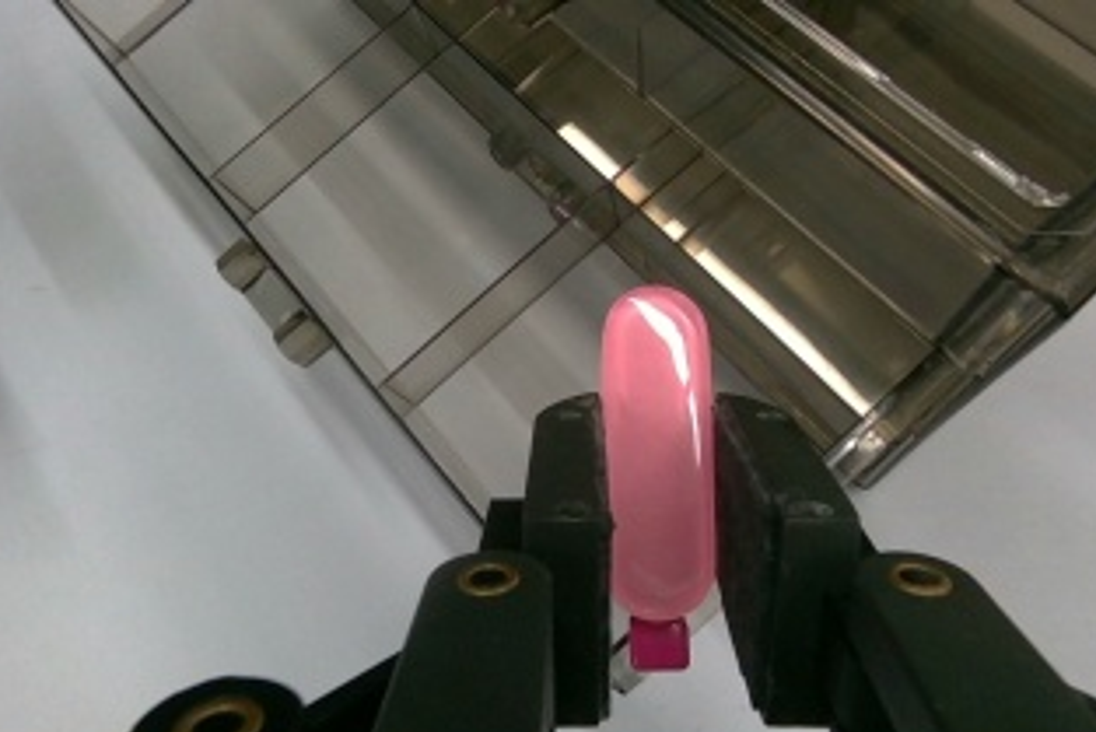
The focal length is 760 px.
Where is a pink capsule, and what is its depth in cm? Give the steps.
Pixel: (656, 351)
Edges: (651, 288), (666, 666)
Apparent span = √((666 - 651)² + (666 - 288)²) = 378 px
True span ≈ 4.5 cm
Distance = focal length · true span / apparent span = 760 · 4.5 / 378 = 9.0 cm
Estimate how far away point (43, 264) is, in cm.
23.6
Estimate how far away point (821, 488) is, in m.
0.078
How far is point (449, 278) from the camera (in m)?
0.220
